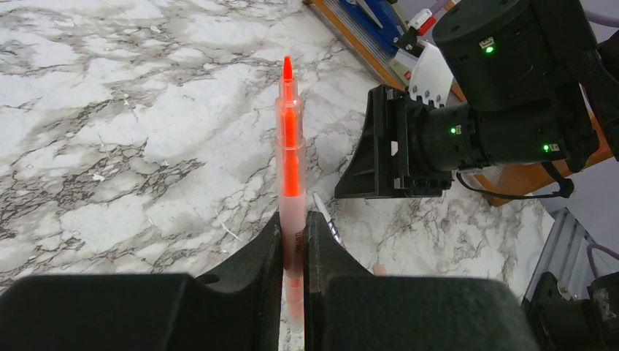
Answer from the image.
In this image, the depth of the orange-red pen located at [290, 146] is roughly 4 in.
From the orange-red pen located at [290, 146] to the spot at pixel [387, 287] it is 3 in.
Of the spot at pixel [563, 304] and the spot at pixel [585, 74], the more distant from the viewpoint is the spot at pixel [563, 304].
The spot at pixel [475, 254] appears at a camera distance of 18 in.
